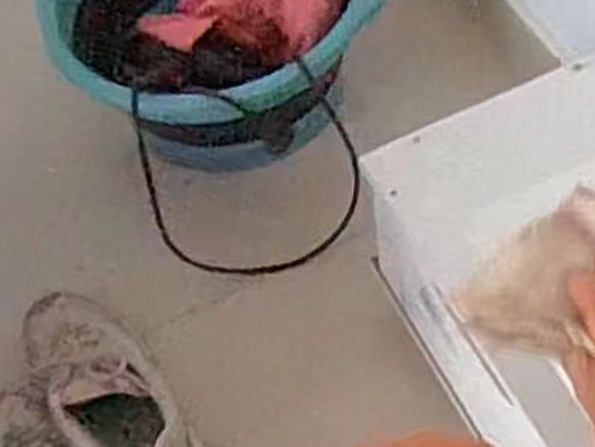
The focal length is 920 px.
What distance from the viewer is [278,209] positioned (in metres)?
0.952

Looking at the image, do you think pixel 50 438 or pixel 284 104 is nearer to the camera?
pixel 50 438

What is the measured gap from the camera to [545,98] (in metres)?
0.765

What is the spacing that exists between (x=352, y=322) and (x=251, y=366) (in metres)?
0.117

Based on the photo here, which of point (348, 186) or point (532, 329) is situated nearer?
point (532, 329)

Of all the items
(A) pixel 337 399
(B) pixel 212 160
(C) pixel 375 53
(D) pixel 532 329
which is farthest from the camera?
(C) pixel 375 53

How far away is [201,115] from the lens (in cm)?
88.2

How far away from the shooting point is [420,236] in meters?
0.718

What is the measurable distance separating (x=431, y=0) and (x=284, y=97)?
0.999ft

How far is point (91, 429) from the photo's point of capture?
818mm

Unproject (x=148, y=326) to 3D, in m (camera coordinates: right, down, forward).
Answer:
(-0.147, 0.102, 0.936)

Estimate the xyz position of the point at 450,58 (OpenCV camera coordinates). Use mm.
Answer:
(186, -201, 1105)

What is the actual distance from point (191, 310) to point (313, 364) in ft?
0.492

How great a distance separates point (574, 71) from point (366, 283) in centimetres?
33.6

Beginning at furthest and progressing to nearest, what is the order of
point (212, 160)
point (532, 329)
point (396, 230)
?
point (212, 160) → point (396, 230) → point (532, 329)

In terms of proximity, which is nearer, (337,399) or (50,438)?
(50,438)

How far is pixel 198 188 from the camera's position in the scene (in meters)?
0.911

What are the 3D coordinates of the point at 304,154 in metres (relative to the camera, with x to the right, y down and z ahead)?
(0.007, -0.070, 0.945)

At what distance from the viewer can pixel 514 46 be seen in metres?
1.087

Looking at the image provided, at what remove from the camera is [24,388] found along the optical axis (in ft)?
2.839

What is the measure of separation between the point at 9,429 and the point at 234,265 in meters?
0.256

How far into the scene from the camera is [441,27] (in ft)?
3.642

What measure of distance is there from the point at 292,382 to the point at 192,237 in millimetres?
198
